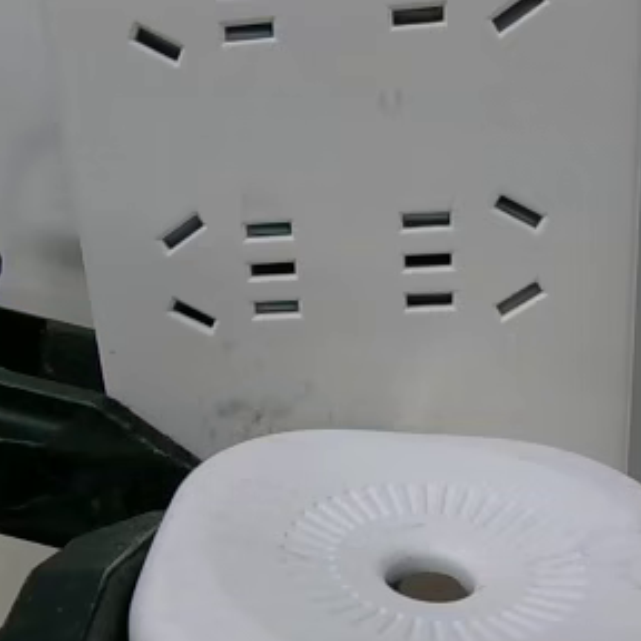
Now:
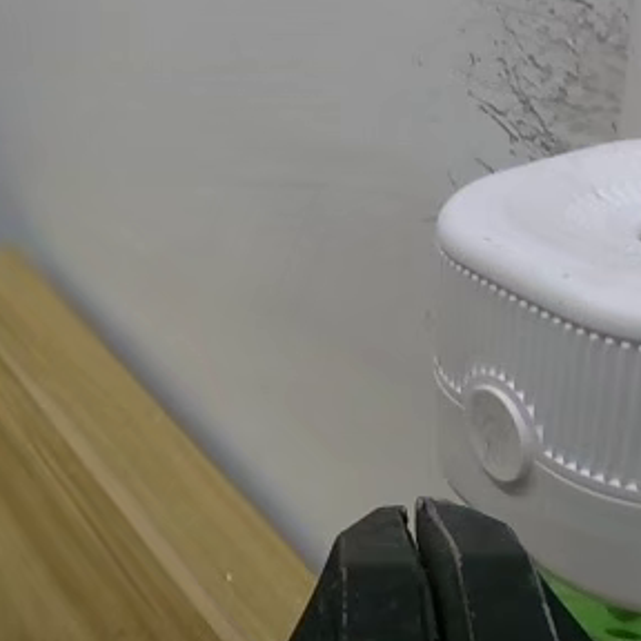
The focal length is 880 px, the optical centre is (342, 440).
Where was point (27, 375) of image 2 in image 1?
out of view
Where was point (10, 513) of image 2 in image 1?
out of view
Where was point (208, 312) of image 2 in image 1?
out of view
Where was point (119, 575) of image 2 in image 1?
out of view
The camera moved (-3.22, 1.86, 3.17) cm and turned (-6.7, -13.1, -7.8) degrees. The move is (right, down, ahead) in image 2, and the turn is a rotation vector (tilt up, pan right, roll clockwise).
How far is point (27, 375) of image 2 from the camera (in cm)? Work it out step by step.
In image 1: out of view, so can't triangulate
Estimated depth ≈ 49.9 cm
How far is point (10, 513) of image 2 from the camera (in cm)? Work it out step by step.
In image 1: out of view, so can't triangulate
Estimated depth ≈ 41.1 cm
